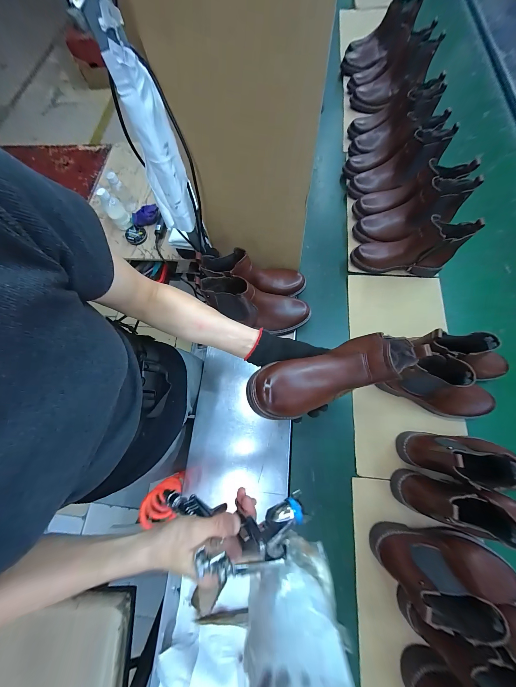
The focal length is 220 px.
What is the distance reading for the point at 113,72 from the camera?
30.5 centimetres

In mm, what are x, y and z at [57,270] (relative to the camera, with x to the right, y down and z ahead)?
(-151, -55, 166)

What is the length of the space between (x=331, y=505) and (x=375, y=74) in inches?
60.87

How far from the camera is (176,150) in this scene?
15.77 inches

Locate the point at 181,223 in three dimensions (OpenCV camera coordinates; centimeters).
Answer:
(-17.8, -28.0, 51.3)

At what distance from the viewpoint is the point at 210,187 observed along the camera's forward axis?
47.0 cm

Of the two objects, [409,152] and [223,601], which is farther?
[409,152]

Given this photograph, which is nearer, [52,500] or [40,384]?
[40,384]

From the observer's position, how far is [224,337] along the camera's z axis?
36.1cm

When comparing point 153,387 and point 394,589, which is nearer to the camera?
point 153,387

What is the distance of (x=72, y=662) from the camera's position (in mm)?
501

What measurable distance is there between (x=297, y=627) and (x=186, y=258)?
0.831 meters

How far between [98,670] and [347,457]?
0.718 meters

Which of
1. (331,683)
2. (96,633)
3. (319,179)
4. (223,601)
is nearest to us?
(331,683)

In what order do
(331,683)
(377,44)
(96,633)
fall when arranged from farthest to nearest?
(377,44) > (96,633) > (331,683)

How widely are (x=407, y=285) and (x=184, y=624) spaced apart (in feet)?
3.132

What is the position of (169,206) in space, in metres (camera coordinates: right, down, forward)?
(-0.193, -0.299, 0.480)

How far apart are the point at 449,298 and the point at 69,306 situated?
0.902 m

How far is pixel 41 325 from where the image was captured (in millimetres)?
158

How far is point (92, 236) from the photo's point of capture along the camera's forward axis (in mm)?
206

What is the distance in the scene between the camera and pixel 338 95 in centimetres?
103.3

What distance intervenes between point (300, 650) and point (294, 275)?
58.9 cm

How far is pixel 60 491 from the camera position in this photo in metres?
0.206
